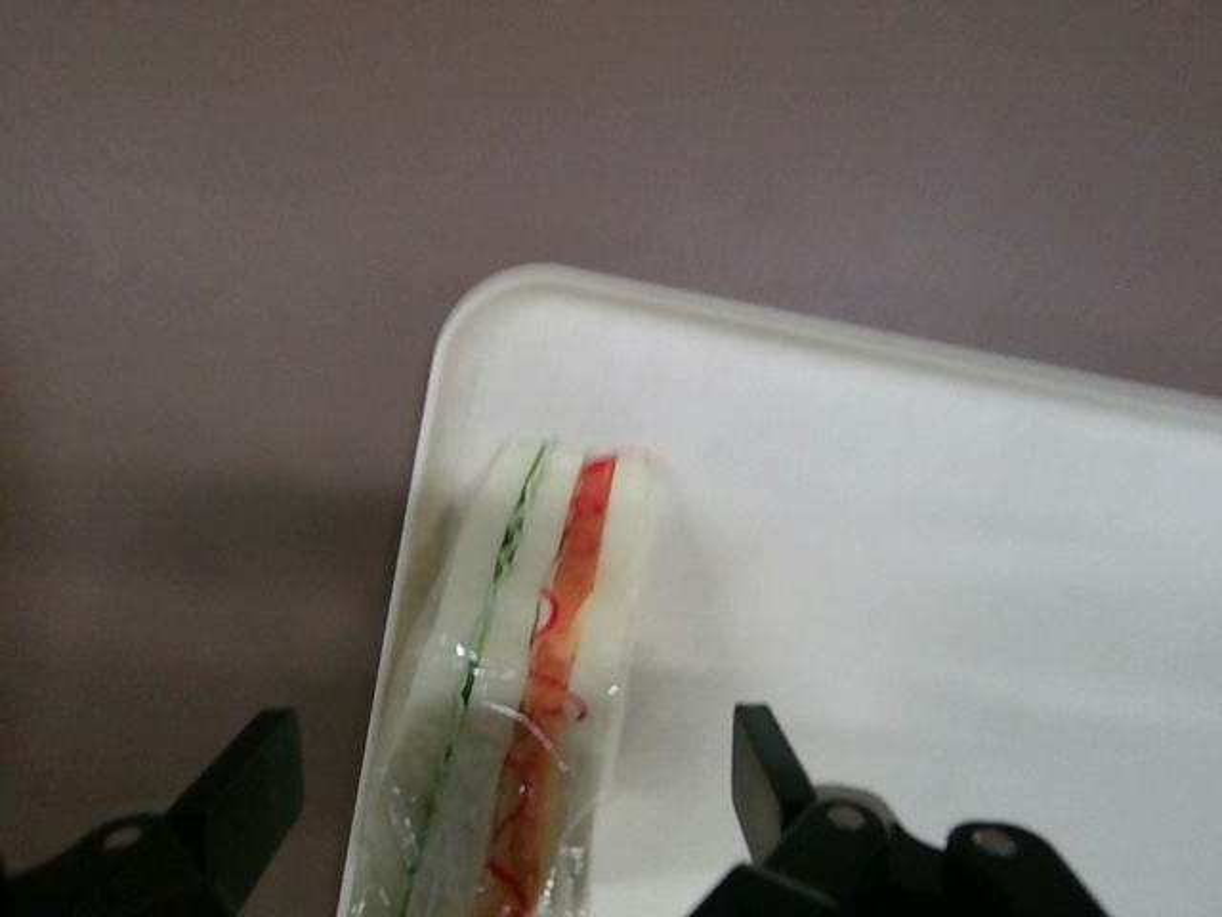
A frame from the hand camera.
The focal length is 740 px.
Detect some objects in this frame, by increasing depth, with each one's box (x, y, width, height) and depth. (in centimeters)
wrapped sandwich: [351, 443, 298, 474], 19.2 cm
white plastic tray: [382, 267, 840, 650], 24.7 cm

